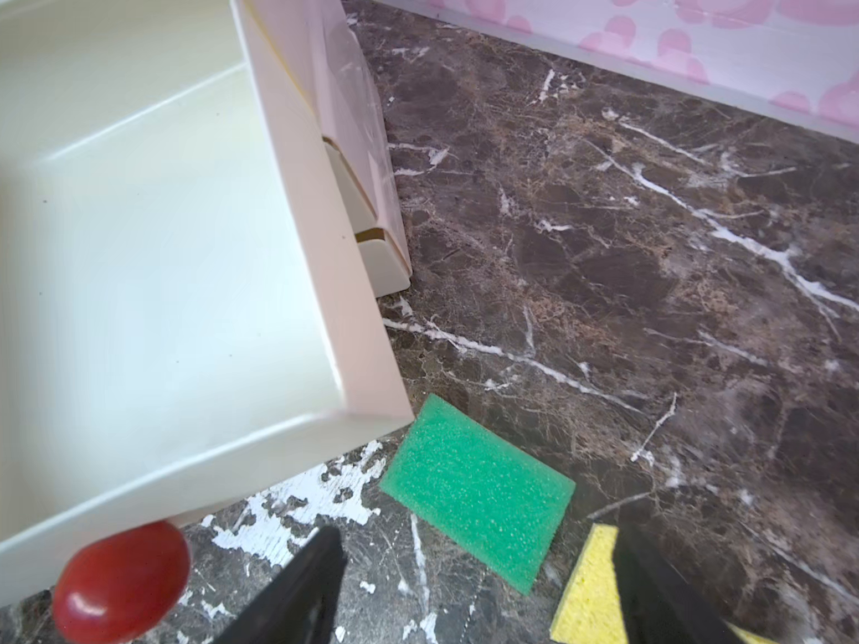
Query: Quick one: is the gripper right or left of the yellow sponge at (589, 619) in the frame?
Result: Left.
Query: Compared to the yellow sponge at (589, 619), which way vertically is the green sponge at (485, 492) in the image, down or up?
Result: Up.
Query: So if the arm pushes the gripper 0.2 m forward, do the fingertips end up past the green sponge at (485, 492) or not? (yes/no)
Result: Yes.
